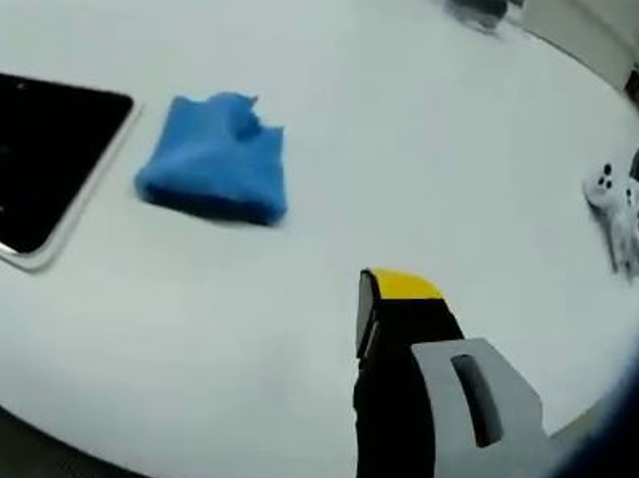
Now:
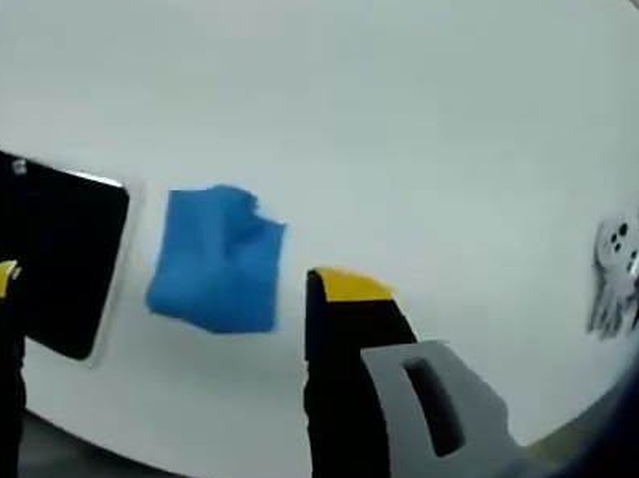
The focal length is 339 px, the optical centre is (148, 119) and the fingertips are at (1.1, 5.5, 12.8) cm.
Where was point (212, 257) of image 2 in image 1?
[216, 137]
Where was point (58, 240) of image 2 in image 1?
[45, 133]
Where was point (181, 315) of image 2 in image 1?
[176, 200]
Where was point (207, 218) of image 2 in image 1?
[212, 111]
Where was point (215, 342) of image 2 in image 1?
[216, 238]
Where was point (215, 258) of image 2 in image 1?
[219, 138]
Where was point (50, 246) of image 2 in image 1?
[33, 141]
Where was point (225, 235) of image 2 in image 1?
[229, 123]
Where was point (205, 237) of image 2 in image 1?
[210, 122]
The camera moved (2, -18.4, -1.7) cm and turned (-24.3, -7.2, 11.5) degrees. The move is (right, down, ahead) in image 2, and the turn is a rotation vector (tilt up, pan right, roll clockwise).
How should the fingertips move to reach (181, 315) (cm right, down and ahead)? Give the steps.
In image 1: (176, 200)
Lens distortion: too large to triangulate
Depth by eye ≈ 20.5 cm
Right of the camera ≈ 2.3 cm
Down from the camera ≈ 13.6 cm
From the fingertips = (right, down, depth) − fingertips = (2.3, 13.6, 20.5) − (1.1, 5.5, 12.8) = (1.2, 8.1, 7.7) cm
Between the fingers? no
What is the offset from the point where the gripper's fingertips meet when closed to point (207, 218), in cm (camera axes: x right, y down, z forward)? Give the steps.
In image 1: (212, 111)
Lens distortion: small
With the camera's turn undone = (212, 111) rotated by (24.3, 7.2, -11.5) degrees = (249, -66)
Shift in y = -66 − 218 = -284 px
Pixels from centre = -66 − 119 = -185 px
Depth = (focal length × move down − pixels from centre × move ahead) / shift = (339 × (-18.4) − (-185) × (-1.7)) / (-284) = (-6237.6 − 314.5) / (-284) = -6552.1 / (-284) = 23.1 cm
Right of the camera ≈ 4.2 cm
Down from the camera ≈ 7.0 cm
From the fingertips = (right, down, depth) − fingertips = (4.2, 7.0, 23.1) − (1.1, 5.5, 12.8) = (3.1, 1.5, 10.3) cm
Between the fingers? no
